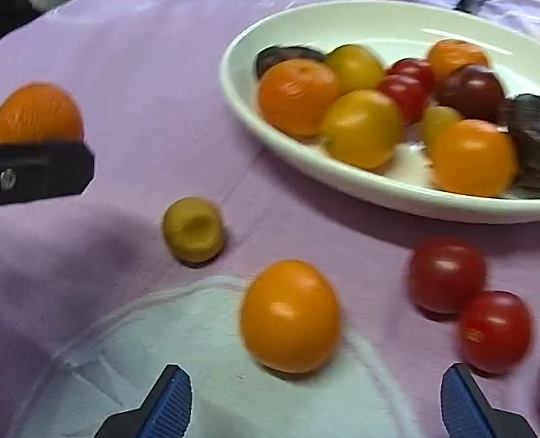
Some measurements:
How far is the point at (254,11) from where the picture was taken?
Roughly 39.3 cm.

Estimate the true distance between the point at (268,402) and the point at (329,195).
Roughly 10.5 cm.

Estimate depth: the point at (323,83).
Roughly 21.5 cm.

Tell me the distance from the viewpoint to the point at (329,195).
Roughly 21.2 cm.

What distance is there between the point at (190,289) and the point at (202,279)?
Roughly 0.7 cm.

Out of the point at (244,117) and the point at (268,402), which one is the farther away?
The point at (244,117).

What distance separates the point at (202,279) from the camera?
Roughly 18.4 cm.

